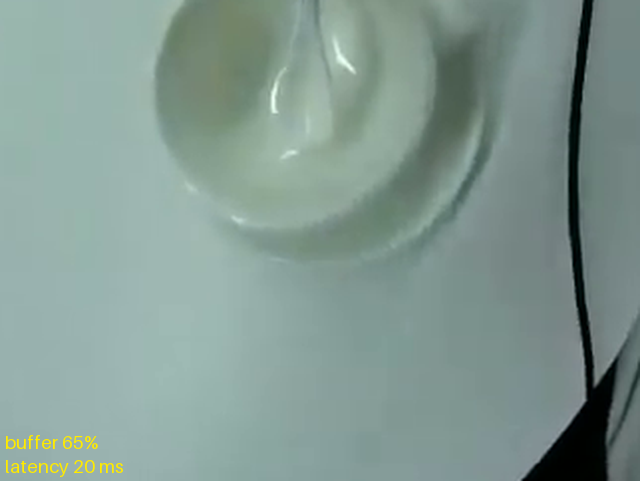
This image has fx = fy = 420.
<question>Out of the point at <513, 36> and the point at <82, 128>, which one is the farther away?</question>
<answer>The point at <82, 128></answer>
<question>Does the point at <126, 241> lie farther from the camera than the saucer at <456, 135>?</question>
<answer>Yes</answer>
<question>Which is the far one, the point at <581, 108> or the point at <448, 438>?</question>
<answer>The point at <448, 438></answer>
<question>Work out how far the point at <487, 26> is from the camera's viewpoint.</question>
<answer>0.170 metres</answer>
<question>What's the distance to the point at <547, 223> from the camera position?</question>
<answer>0.181 metres</answer>
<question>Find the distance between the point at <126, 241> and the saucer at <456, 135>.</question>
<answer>0.188 metres</answer>
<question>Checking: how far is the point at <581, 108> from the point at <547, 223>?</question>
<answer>0.059 metres</answer>
